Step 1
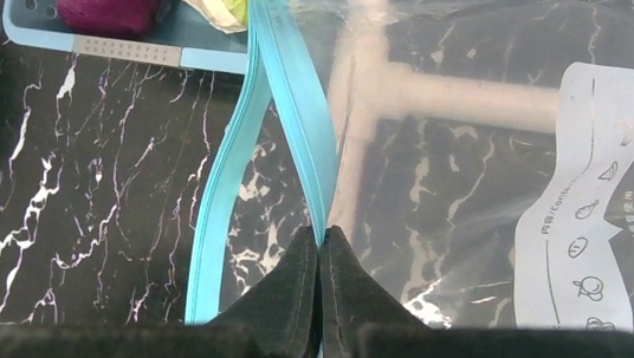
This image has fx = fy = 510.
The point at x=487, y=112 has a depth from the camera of 30 cm.
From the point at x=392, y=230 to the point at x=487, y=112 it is 9 cm.
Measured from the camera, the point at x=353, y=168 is 32 cm away.
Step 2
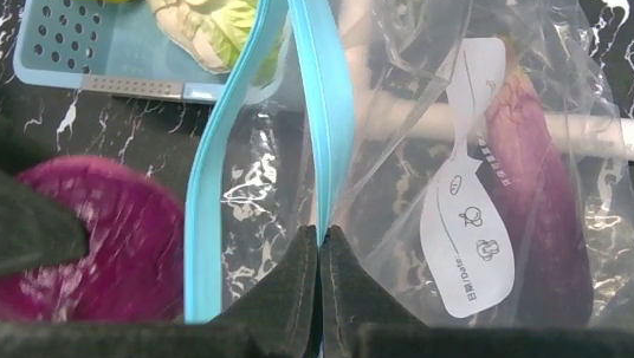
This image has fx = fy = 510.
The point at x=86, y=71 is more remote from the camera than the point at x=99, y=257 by 26 cm.
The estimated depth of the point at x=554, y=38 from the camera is 33 cm.
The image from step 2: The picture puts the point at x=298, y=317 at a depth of 8 cm.
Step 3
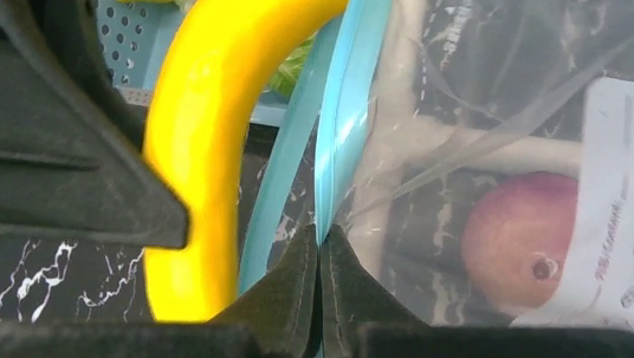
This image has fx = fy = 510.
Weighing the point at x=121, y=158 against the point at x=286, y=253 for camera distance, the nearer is the point at x=286, y=253.
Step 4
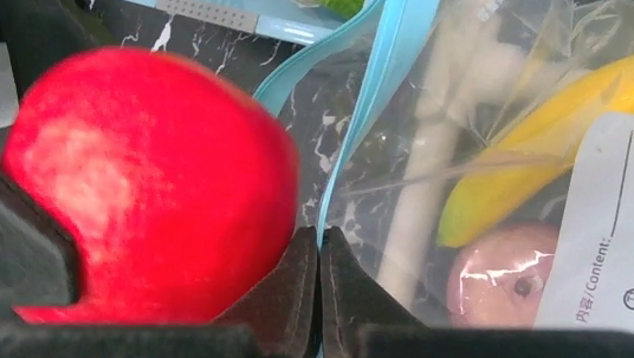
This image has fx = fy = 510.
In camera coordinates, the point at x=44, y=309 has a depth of 10 cm.
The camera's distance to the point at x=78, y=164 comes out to 10 cm.
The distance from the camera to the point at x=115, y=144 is 10 cm.
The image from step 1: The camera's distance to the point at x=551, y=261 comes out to 29 cm.
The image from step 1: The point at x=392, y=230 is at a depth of 32 cm.
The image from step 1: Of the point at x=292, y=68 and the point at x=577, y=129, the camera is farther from the point at x=577, y=129.
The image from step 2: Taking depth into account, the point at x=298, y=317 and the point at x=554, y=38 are 32 cm apart.
